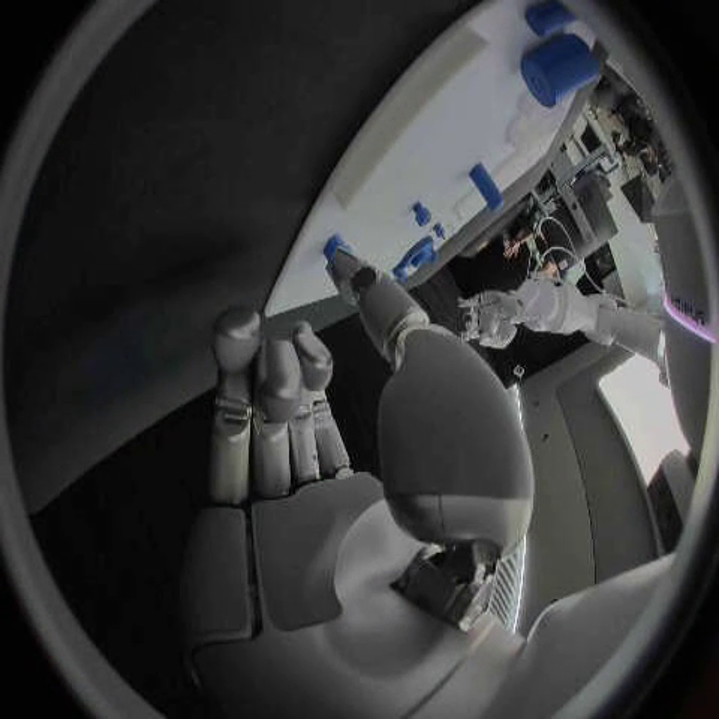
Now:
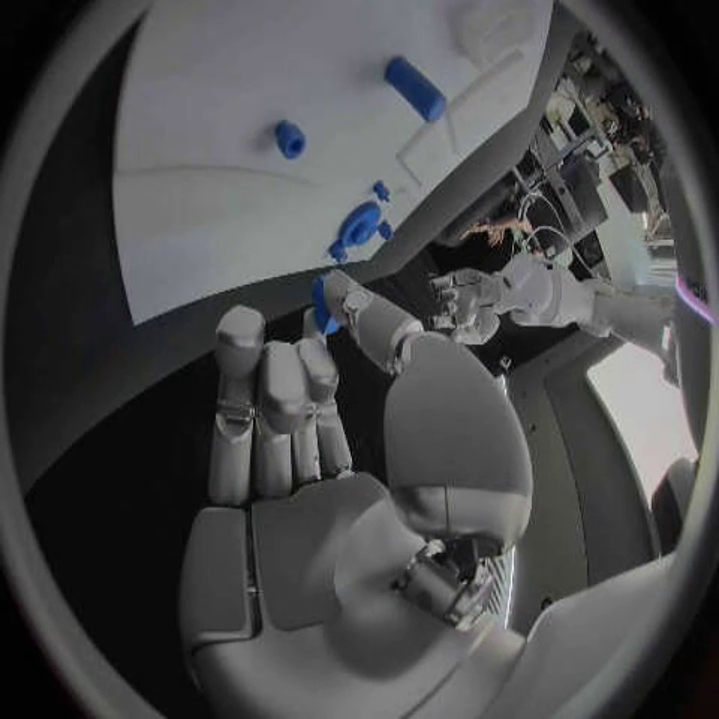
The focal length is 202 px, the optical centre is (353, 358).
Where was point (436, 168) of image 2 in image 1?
[475, 209]
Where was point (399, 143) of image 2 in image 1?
[458, 199]
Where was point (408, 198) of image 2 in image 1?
[451, 230]
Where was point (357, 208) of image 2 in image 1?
[418, 242]
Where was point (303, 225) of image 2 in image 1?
[386, 254]
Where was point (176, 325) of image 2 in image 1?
[278, 323]
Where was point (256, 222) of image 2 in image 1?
[366, 252]
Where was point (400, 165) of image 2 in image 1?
[453, 211]
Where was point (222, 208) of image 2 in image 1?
[356, 242]
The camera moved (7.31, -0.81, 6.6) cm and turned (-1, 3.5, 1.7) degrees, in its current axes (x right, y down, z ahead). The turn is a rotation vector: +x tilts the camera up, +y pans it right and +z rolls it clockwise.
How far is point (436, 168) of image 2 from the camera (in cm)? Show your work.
Match in image 1: (475, 209)
Lens distortion: too large to triangulate
Estimated depth: about 21.6 cm
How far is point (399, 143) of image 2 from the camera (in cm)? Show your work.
Match in image 1: (458, 199)
Lens distortion: too large to triangulate
Estimated depth: about 14.6 cm
